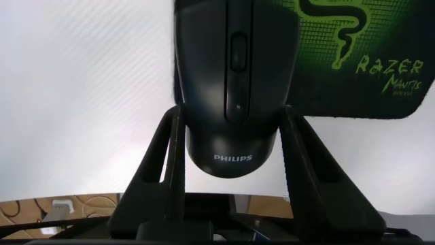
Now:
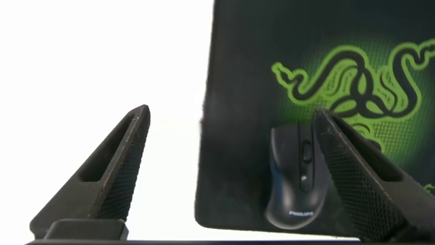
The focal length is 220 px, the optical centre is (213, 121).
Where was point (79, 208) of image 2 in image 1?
on the gripper
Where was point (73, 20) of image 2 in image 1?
out of view
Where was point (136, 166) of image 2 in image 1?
on the gripper
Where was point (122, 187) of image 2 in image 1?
on the gripper
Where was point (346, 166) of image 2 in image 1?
on the gripper
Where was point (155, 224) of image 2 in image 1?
[136, 110]
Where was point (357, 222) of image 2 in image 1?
on the gripper
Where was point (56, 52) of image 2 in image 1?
out of view
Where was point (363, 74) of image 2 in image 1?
out of view
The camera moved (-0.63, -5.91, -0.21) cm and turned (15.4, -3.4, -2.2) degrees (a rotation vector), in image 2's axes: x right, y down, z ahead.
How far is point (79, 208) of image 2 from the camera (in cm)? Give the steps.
In image 1: it moves with the camera, so can't triangulate
Depth by eye ≈ 6.8 cm
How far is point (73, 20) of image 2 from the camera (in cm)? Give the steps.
In image 1: out of view, so can't triangulate
Depth by eye ≈ 18.0 cm
